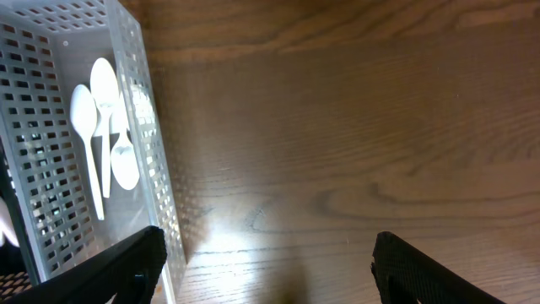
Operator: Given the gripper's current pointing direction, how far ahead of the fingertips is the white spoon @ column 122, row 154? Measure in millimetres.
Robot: 230mm
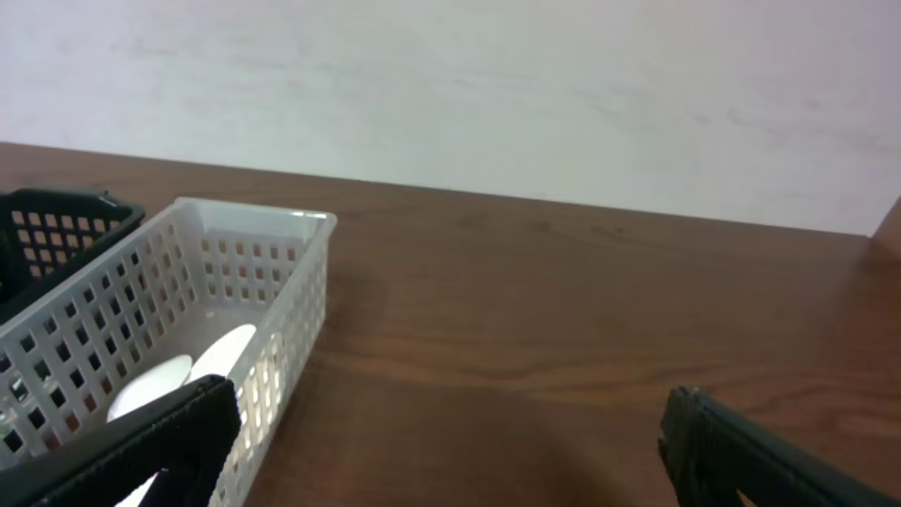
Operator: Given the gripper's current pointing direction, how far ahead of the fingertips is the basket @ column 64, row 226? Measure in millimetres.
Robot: 240mm
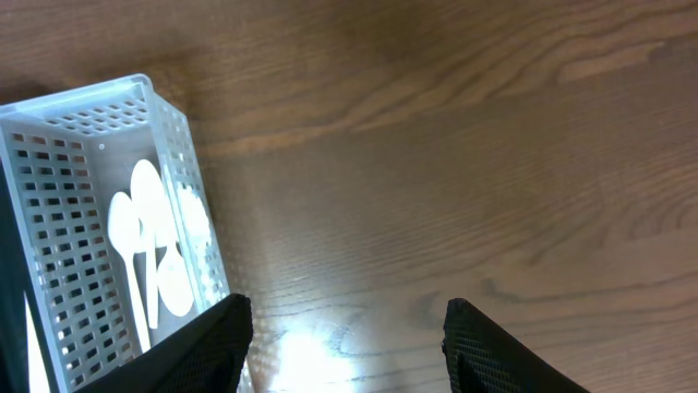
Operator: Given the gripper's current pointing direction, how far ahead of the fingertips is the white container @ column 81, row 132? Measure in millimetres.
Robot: 256mm
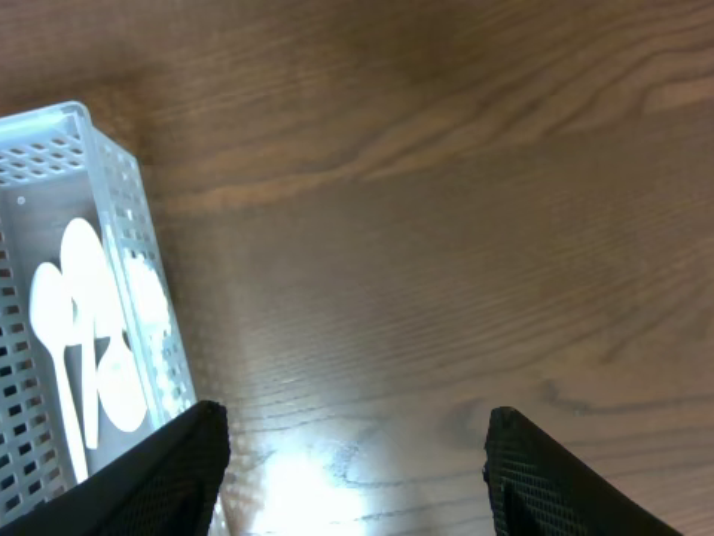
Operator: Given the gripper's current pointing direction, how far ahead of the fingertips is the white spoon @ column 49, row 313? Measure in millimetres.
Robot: 229mm
